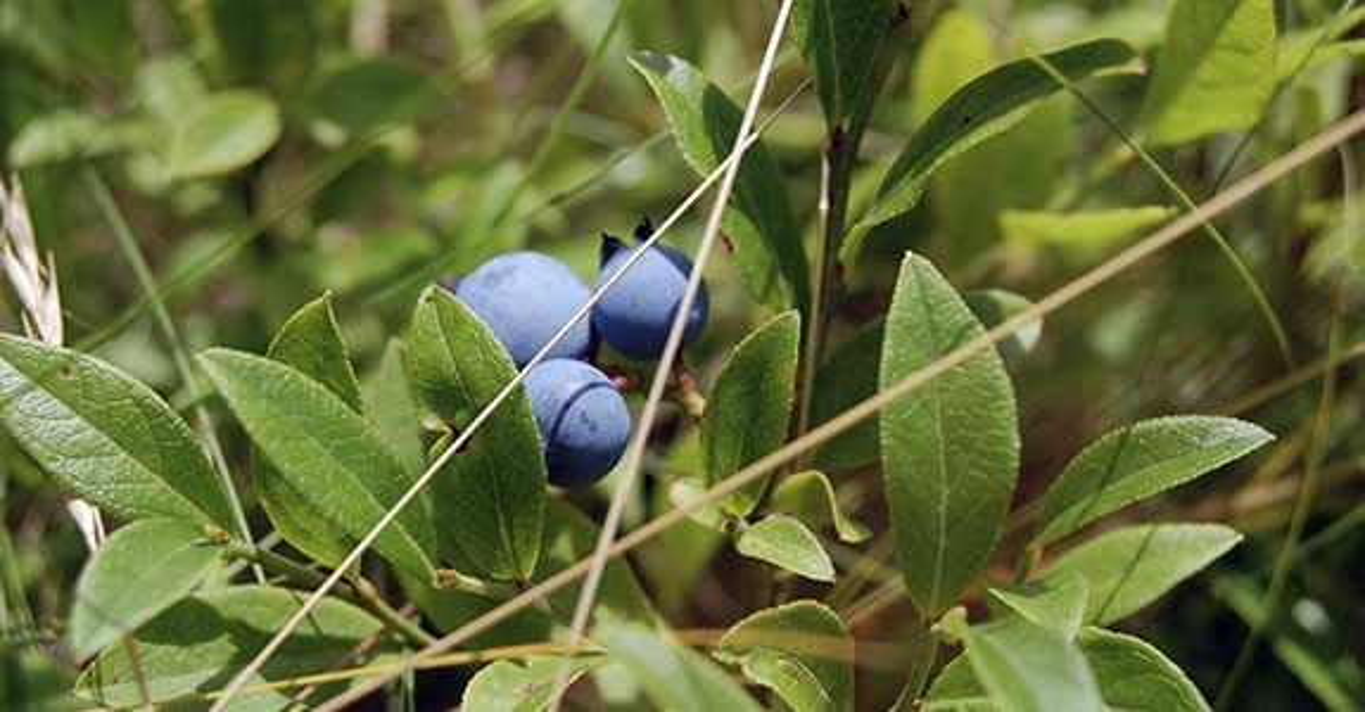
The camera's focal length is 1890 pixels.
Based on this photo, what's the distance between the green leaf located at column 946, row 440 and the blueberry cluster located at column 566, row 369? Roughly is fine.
1 inch

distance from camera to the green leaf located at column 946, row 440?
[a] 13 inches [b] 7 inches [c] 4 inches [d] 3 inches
c

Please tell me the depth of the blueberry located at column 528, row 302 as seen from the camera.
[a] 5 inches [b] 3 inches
a

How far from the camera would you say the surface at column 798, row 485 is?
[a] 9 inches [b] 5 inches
b

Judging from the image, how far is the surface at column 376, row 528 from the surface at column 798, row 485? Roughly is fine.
1 inch

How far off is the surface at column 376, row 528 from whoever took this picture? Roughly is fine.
4 inches

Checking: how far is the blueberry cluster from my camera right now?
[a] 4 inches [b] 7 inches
a

